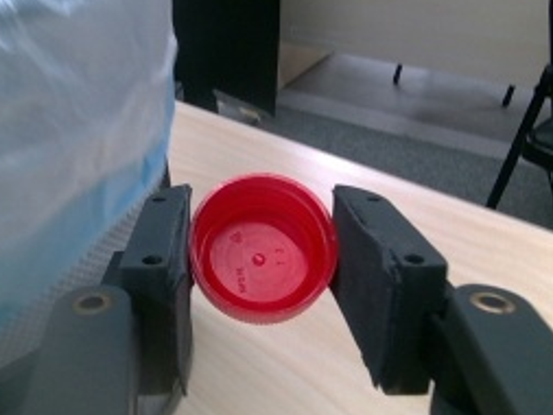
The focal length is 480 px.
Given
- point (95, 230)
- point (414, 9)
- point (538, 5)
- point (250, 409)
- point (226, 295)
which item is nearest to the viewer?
point (226, 295)

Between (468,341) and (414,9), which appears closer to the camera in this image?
(468,341)

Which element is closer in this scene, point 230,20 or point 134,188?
point 134,188

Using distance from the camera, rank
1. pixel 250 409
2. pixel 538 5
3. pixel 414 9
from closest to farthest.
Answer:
pixel 250 409
pixel 538 5
pixel 414 9

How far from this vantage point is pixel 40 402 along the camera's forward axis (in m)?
0.049

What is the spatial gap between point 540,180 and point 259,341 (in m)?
1.399

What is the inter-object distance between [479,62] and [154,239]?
1.639 metres

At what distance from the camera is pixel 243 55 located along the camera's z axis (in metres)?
1.511

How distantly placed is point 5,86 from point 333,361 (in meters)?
0.282

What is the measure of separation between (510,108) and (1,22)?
6.669 feet

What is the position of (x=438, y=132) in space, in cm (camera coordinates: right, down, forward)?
(57.5, -27.3, 178.3)

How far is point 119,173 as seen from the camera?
0.552 feet

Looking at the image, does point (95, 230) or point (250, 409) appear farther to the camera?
point (250, 409)

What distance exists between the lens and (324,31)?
175.6 centimetres

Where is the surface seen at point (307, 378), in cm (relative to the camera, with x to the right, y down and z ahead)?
(1.9, 11.5, 32.5)

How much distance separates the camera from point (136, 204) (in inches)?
7.54

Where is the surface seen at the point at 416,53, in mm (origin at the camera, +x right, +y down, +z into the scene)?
(455, -509, 1615)

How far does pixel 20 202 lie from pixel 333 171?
398mm

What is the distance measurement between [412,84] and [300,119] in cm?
52.9

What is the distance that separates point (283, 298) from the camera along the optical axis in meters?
0.098

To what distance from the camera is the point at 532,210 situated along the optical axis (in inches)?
54.77

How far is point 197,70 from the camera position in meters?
1.588

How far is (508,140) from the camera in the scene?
1719mm
